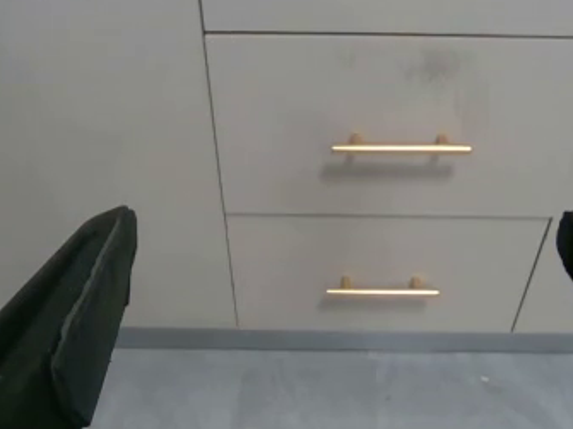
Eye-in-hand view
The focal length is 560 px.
Say which is more distant from the camera: the drawer at (296, 252) or the handle at (440, 147).
drawer
Can you estimate how long the drawer at (296, 252) is in mm? Digits only.
397
If you measured straight from the handle at (440, 147) to the drawer at (296, 252) with a ruler, what would you get in mm? Digits only.
231
